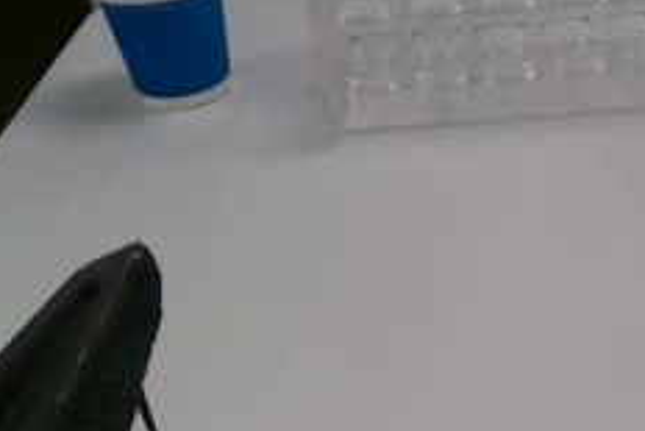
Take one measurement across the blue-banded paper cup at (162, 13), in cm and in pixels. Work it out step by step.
Real size ≈ 6.5 cm
Edges: (105, 20), (221, 7)
Size in pixels = √((221 - 105)² + (20 - 7)²) = 117 px
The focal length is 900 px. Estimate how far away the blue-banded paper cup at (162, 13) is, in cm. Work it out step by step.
Distance = focal length · real size / size in pixels = 900 · 6.5 / 117 = 50.0 cm
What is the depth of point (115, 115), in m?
0.542
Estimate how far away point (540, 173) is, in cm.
45.1
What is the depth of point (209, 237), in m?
0.434
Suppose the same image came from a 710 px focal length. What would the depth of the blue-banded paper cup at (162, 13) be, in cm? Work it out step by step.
Distance = focal length · real size / size in pixels = 710 · 6.5 / 117 = 39.4 cm
